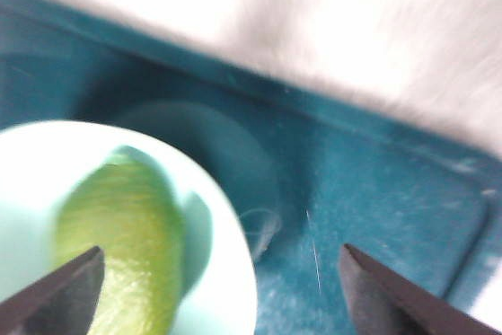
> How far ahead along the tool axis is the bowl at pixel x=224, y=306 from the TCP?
2.7 cm.
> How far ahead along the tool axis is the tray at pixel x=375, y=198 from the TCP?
4.8 cm.
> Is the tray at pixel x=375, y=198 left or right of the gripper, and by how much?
Right: 6.3 cm.
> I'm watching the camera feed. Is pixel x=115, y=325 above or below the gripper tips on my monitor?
Below.
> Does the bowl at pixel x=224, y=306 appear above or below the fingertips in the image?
Below.
